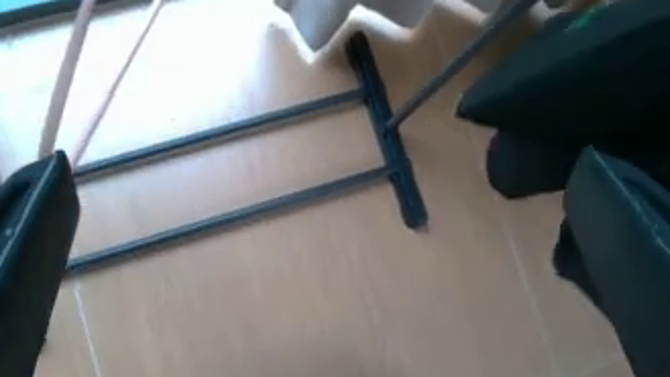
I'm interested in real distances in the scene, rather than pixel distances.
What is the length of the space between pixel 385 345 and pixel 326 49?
598 millimetres

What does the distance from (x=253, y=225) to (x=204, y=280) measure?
13.8 centimetres

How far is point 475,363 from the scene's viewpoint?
4.235 ft

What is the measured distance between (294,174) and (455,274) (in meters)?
0.369

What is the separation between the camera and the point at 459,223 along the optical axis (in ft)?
4.412

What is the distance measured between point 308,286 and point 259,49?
480 millimetres

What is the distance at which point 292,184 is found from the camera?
1.288 meters

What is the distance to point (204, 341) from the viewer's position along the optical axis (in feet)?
3.913

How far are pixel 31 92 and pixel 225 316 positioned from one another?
56.2cm

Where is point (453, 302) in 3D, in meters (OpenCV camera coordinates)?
(0.223, 0.221, 1.308)

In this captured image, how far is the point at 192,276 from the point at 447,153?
22.13 inches

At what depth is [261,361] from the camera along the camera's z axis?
47.51 inches

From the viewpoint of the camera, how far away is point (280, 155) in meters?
1.295

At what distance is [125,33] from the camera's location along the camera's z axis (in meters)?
1.280

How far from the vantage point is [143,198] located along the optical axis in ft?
4.020

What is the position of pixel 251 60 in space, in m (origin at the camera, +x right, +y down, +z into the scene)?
(-0.170, -0.256, 1.327)

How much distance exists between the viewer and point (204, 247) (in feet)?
4.032

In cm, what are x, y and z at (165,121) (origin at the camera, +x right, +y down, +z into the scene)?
(-32.8, -13.0, 126.4)
